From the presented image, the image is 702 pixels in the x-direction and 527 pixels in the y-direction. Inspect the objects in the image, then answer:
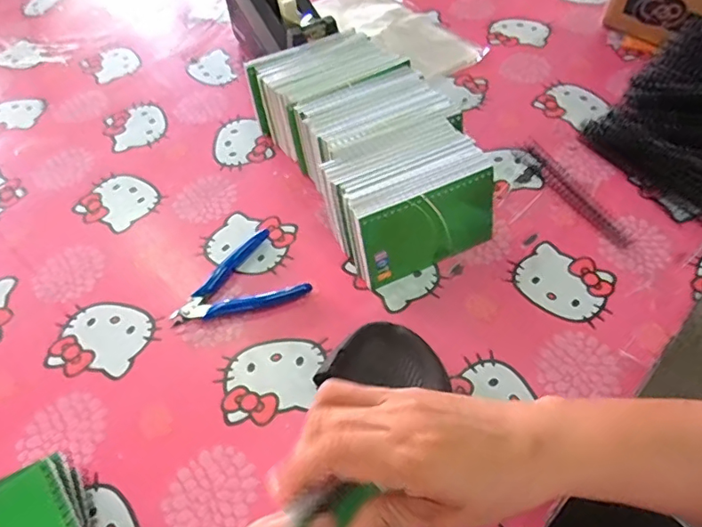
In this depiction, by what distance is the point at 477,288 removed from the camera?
466 mm

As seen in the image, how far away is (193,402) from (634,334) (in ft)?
1.204

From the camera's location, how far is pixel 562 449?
0.804ft

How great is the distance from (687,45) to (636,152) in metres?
0.145

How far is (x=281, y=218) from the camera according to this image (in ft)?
1.727

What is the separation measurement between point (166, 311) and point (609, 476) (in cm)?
36.5

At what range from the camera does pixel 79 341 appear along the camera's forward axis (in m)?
0.451

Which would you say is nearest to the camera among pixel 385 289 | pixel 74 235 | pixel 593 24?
pixel 385 289

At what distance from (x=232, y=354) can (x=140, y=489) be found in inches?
4.67

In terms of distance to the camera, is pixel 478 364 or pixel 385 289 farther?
pixel 385 289

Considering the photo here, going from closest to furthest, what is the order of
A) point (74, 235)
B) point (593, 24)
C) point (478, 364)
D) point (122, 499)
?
point (122, 499), point (478, 364), point (74, 235), point (593, 24)

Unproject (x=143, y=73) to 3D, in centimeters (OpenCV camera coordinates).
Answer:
(-27.6, -25.3, 69.0)

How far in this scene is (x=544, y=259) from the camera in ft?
1.578

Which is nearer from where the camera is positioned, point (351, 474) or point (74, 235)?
point (351, 474)

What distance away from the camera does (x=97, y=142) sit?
1.998 ft

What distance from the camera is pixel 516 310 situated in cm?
45.3

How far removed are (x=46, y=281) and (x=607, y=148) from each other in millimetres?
576

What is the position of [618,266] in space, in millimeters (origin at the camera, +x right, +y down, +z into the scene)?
(246, 3, 476)

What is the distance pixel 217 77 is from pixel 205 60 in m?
0.045

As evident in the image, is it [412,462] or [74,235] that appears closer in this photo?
[412,462]

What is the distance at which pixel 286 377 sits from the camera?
1.385ft

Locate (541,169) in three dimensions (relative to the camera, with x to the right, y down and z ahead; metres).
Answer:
(0.201, -0.099, 0.546)

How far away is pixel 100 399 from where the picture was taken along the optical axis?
41.9cm
